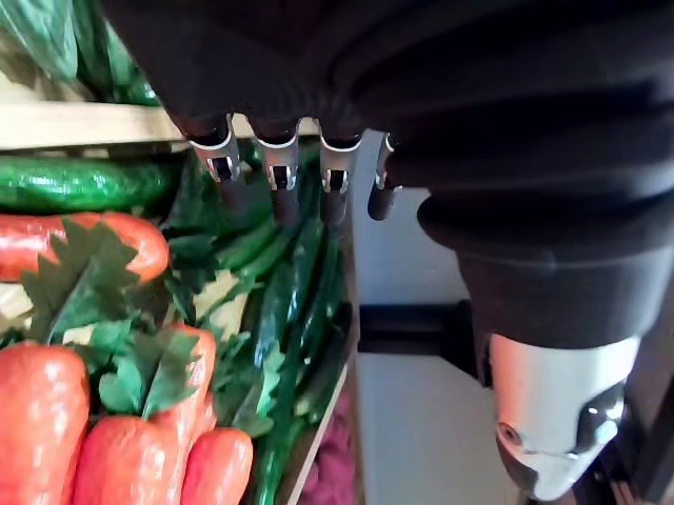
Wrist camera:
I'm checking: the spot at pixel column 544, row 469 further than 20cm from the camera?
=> no
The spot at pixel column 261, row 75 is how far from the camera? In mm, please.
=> Around 71mm.
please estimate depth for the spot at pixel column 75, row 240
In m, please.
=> About 0.132m.
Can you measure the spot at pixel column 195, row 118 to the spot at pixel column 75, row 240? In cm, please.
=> Estimated: 8.5cm.
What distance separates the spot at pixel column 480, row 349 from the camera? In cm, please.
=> Estimated at 12.2cm.
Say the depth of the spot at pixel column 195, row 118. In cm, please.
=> It's about 9.4cm away.
